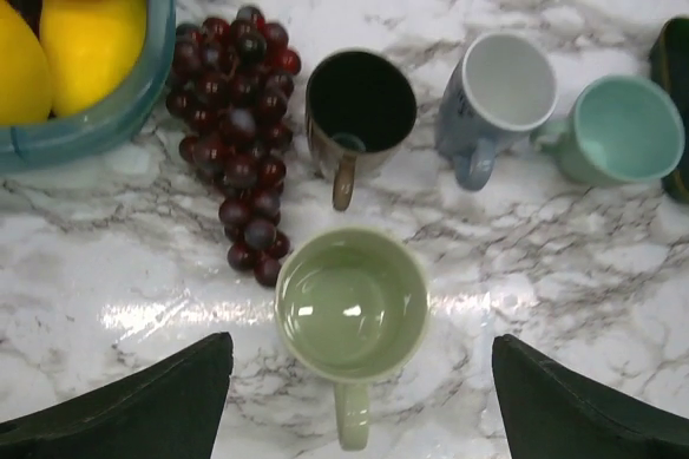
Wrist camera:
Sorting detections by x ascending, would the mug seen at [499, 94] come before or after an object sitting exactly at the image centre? after
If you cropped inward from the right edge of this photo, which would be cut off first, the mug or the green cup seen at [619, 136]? the green cup
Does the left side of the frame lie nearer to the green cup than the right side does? no
